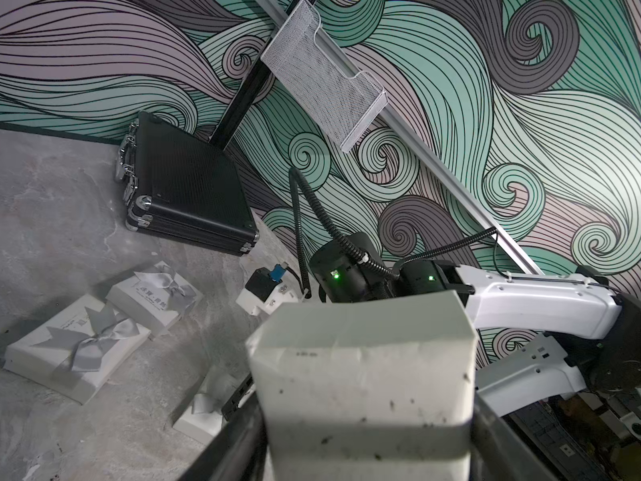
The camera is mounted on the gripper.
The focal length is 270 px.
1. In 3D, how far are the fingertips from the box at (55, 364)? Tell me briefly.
12.3 inches from the fingertips.
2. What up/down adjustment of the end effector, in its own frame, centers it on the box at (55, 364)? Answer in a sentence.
The gripper should go 4.3 inches down.
